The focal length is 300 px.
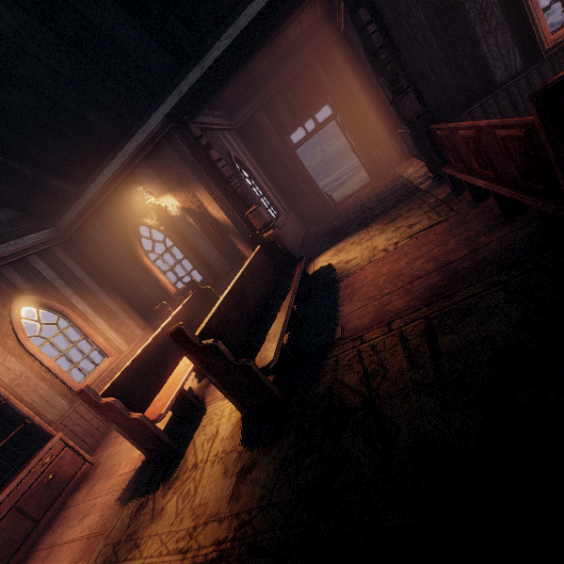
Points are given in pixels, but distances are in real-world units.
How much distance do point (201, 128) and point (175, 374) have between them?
5500mm

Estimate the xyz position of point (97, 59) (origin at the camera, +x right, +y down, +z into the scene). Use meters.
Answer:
(-2.99, -3.60, 4.88)

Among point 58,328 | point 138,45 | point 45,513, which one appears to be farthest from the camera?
point 58,328

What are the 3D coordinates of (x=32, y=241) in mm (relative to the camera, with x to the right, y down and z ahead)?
(-5473, -884, 6541)

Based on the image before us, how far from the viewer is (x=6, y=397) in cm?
455

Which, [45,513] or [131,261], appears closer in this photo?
[45,513]

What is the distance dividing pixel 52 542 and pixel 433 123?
7457mm

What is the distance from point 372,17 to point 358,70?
3448 mm

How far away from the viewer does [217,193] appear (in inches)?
243

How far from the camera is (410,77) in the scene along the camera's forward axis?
16.2 feet

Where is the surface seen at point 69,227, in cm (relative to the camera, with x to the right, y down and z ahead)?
(-501, -128, 704)

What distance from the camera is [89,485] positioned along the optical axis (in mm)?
4446

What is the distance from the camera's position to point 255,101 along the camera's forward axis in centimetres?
881

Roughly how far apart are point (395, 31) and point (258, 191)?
453 cm

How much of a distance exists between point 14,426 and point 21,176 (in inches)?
181

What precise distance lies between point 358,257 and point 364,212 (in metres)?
2.45

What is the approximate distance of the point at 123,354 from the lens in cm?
704

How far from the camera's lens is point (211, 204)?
6306 millimetres

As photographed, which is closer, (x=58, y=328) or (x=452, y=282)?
(x=452, y=282)

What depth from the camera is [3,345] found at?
5.30 meters

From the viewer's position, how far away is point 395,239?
4644mm

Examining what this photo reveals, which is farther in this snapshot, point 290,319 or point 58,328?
point 58,328

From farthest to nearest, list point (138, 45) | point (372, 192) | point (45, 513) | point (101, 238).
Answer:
point (372, 192) → point (101, 238) → point (138, 45) → point (45, 513)
